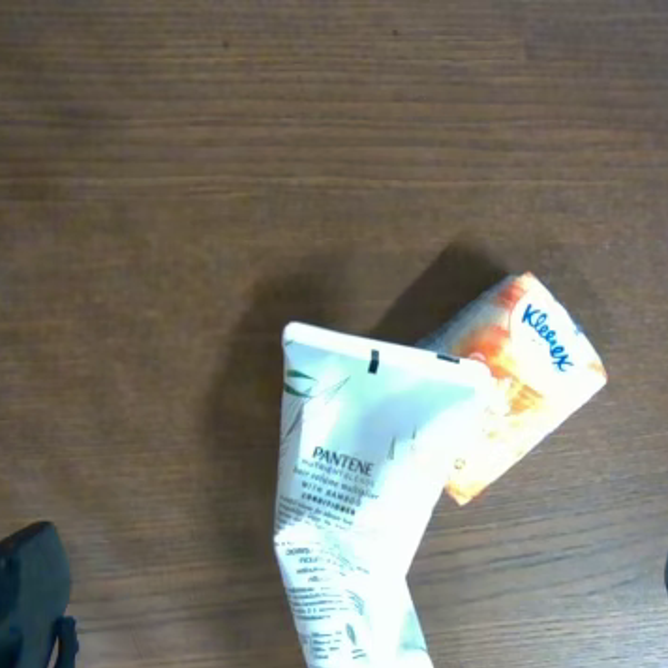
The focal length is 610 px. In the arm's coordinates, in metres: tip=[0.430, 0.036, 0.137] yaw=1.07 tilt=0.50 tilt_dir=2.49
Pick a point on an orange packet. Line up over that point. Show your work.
Orange packet: at (513, 331)
Spot straight below the gripper: (342, 455)
Offset right in the image ≈ 0.061 m
Offset up in the image ≈ 0.043 m
Image right, in the arm's axes = (cos(yaw), sin(yaw)) = (cos(1.07), sin(1.07)) = (0.480, 0.877)
Image up, in the arm's axes = (-sin(yaw), cos(yaw)) = (-0.877, 0.480)
Move = offset right · image right + offset up · image up = 0.061 · (0.480, 0.877) + 0.043 · (-0.877, 0.480) = (-0.008, 0.074) m
Target = tip + move = (0.430, 0.036) + (-0.008, 0.074) = (0.422, 0.110) m
Distance to move = √((-0.008)² + 0.074²) = 0.074 m
Lined up to begin with (within 0.02 m)? 0.074 ≥ 0.02, so no
